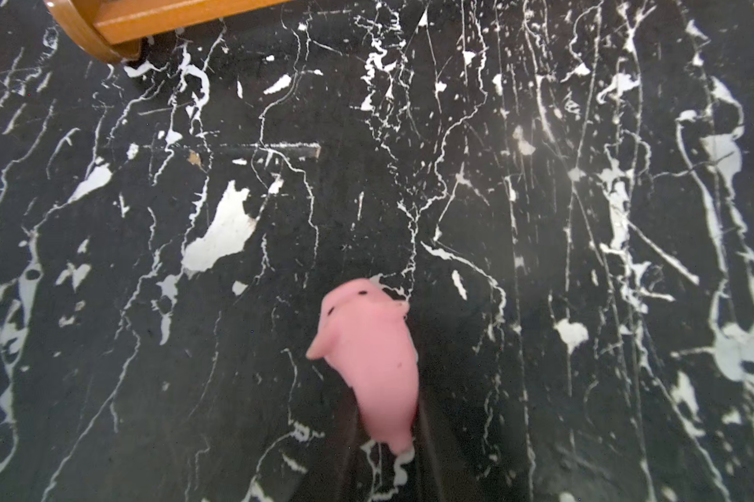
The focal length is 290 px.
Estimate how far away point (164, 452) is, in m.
0.11
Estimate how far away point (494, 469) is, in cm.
10.0
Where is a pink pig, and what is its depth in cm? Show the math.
Location: (362, 341)
Edges: (328, 293), (416, 404)
Size in pixels = √((416 - 328)² + (404 - 293)²) = 142 px
True size ≈ 4.3 cm
Distance from the camera = focal length × true size / size in pixels = 290 × 4.3 / 142 = 8.8 cm
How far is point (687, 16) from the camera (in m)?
0.14
